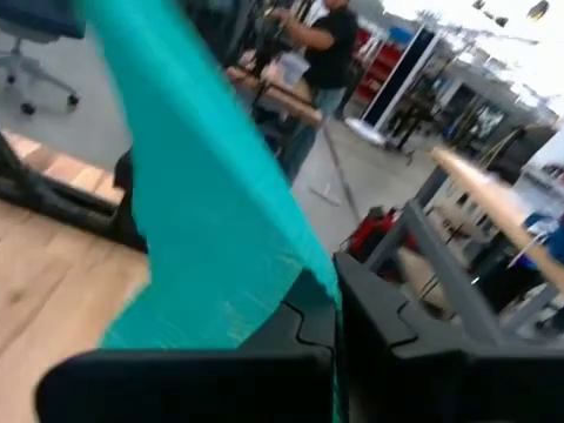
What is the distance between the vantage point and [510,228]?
4.198 ft

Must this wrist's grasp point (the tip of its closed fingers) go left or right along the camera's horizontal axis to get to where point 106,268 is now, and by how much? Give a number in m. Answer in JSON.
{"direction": "left", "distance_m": 0.268}

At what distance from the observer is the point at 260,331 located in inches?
2.43

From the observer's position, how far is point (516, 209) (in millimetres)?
1477

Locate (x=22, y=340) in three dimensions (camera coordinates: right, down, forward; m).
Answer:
(-0.284, 0.141, 0.419)

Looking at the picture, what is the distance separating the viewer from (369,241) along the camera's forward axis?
8.926 ft

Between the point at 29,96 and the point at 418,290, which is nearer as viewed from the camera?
the point at 418,290

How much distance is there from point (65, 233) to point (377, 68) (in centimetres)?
464.7

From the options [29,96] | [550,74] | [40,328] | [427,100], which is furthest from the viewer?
[427,100]

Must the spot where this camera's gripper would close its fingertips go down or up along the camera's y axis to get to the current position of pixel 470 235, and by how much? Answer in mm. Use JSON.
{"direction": "down", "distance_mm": 98}

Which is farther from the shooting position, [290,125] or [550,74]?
[550,74]

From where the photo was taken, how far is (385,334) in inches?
2.40

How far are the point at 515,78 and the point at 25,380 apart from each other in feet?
17.734

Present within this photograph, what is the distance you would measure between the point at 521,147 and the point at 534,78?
1248 millimetres

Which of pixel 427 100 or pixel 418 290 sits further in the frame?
pixel 427 100

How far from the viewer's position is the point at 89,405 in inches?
1.37

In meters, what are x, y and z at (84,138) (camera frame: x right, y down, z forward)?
(-1.252, -0.465, 2.410)

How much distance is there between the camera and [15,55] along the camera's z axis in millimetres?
2501

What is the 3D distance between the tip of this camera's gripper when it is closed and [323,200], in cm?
333.9

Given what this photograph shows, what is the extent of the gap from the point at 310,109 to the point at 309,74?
0.924ft

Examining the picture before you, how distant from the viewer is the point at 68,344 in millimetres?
439

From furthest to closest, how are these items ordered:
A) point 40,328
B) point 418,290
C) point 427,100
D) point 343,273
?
point 427,100, point 418,290, point 40,328, point 343,273

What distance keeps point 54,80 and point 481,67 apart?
182.83 inches

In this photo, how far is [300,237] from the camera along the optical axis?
98mm

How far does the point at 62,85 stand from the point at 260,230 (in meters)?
3.192

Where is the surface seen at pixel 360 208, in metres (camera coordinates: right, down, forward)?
(0.745, -0.029, 3.590)

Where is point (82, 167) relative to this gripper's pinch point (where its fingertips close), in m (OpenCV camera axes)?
(-0.395, -0.103, 0.624)
